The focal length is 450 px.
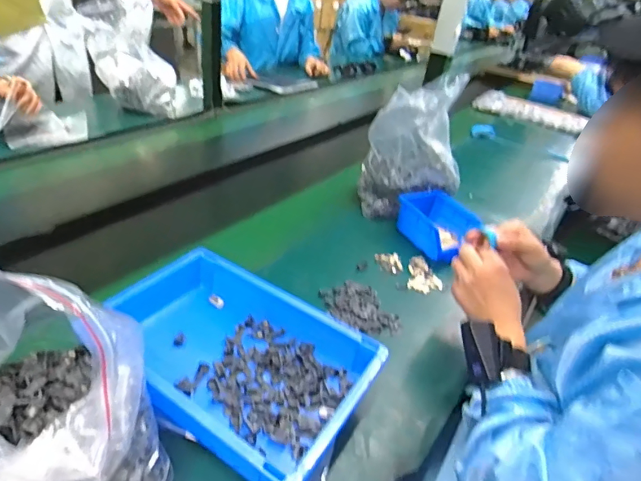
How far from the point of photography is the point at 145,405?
424 mm

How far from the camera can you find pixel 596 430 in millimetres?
397

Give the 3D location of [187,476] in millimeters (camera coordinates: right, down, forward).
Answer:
(-135, 238, 448)

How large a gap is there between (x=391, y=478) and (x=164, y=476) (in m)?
0.233

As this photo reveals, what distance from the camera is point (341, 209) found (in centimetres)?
95.7

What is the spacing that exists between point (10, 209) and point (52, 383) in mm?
605

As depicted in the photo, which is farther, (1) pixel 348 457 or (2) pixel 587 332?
(1) pixel 348 457

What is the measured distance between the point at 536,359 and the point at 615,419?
14.6 cm

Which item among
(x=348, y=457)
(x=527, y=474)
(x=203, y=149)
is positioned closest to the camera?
(x=527, y=474)

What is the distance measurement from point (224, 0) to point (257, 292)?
5.684 ft

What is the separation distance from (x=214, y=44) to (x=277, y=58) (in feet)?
3.032

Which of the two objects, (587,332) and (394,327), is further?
(394,327)

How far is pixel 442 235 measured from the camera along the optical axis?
86.7cm

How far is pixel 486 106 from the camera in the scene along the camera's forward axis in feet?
6.266

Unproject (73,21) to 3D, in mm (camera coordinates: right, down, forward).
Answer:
(-924, -820, 1645)

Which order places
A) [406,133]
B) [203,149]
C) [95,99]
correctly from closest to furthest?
[406,133]
[203,149]
[95,99]

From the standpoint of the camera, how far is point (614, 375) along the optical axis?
0.400 m

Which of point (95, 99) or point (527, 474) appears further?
point (95, 99)

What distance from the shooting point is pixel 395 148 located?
3.069 ft

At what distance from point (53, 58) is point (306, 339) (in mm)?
1615

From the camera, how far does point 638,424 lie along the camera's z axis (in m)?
0.371

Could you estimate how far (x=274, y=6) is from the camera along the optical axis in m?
2.095

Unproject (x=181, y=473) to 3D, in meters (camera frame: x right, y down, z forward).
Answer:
(-0.141, 0.235, 0.448)
